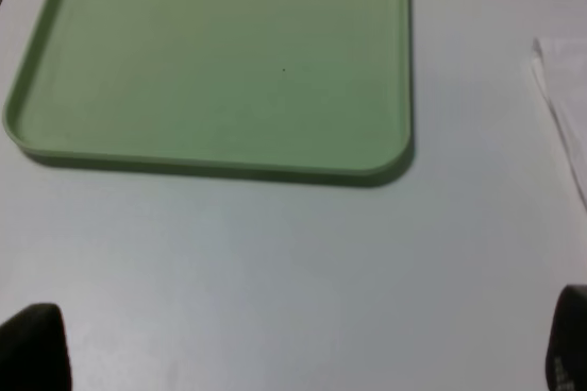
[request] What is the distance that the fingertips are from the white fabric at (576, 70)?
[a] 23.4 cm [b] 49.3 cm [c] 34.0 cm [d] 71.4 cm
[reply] c
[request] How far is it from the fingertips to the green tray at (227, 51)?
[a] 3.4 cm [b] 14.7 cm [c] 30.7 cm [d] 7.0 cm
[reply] c
